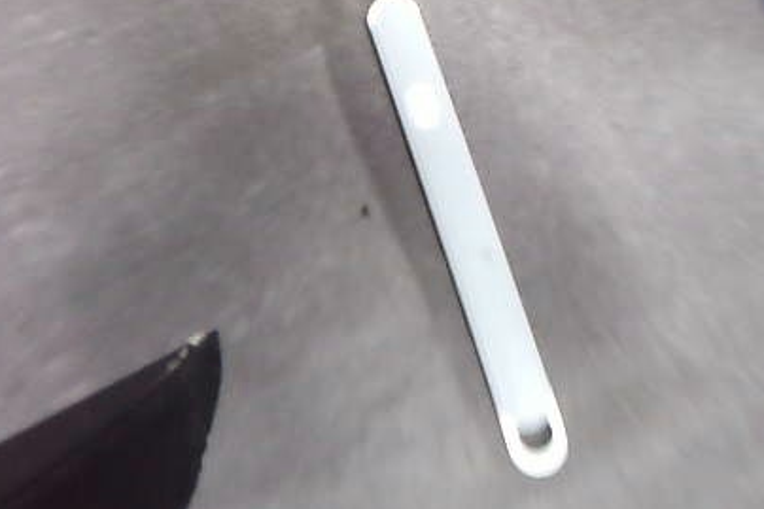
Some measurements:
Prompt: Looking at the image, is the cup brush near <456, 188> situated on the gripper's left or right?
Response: Left.

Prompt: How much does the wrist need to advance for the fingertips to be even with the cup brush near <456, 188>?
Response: Approximately 6.9 in.

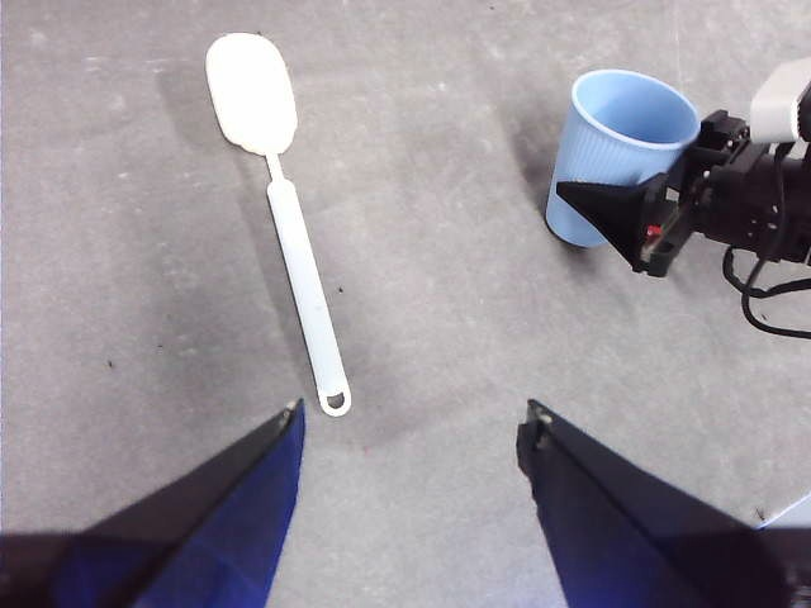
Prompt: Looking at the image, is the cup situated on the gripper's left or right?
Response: Right.

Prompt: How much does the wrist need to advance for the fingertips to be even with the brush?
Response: Approximately 10.1 in.

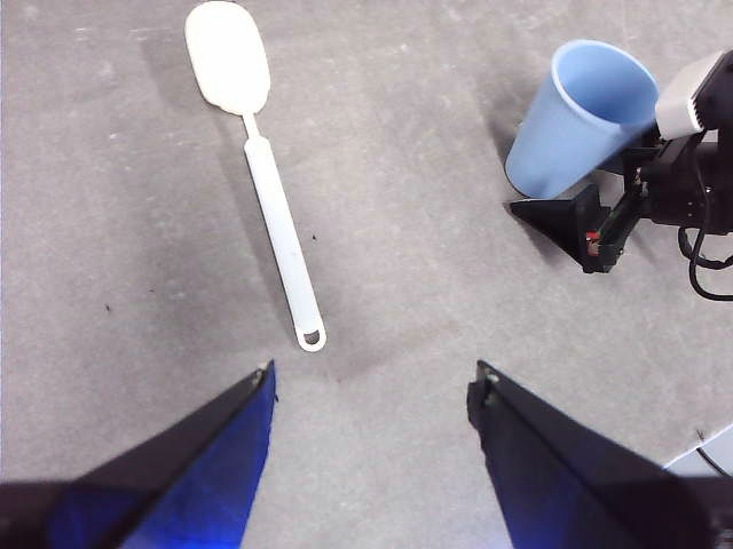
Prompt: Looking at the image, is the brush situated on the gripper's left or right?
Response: Left.

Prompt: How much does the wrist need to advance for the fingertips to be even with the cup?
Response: Approximately 10.7 in.

